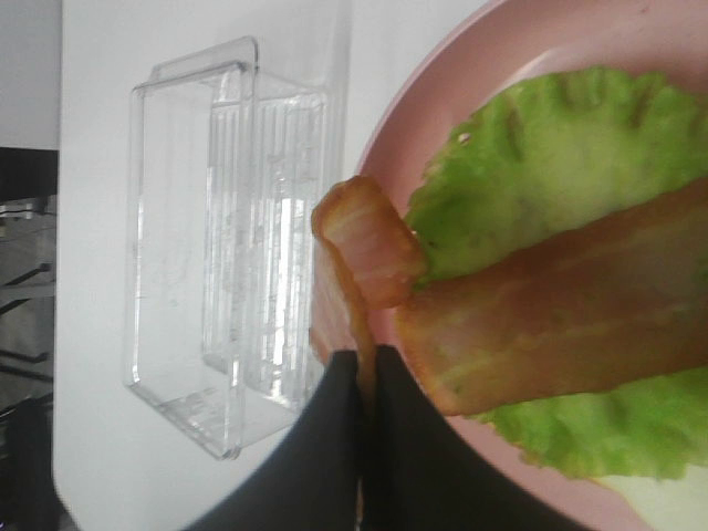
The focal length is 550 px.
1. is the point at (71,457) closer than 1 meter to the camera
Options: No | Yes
Yes
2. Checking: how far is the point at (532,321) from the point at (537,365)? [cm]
1.3 centimeters.
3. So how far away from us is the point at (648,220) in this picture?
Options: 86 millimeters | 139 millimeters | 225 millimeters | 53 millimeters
139 millimeters
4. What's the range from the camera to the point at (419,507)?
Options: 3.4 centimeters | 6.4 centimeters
6.4 centimeters
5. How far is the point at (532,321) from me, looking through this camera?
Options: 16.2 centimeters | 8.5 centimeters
16.2 centimeters
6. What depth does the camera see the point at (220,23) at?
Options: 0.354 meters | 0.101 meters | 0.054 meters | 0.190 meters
0.354 meters
